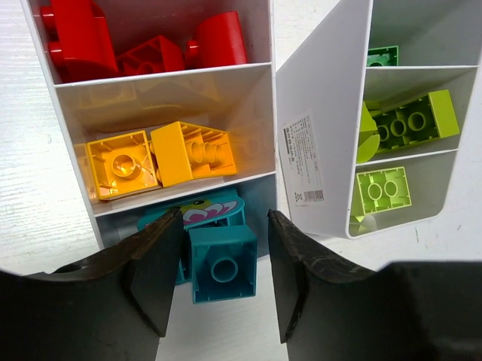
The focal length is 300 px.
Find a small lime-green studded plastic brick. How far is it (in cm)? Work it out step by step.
Location: (380, 191)
Edges: (373, 171), (382, 211)
Span in the image = sqrt((382 - 373)^2 + (211 - 171)^2) = 41 px
True span: about 3.2 cm
Distance from the camera = focal length * true span / span in the image = 300 * 3.2 / 41 = 23.4 cm
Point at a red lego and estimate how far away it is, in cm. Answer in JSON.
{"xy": [216, 45], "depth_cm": 15.0}
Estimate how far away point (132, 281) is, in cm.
7.7
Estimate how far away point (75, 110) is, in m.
0.132
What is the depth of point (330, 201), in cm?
20.2
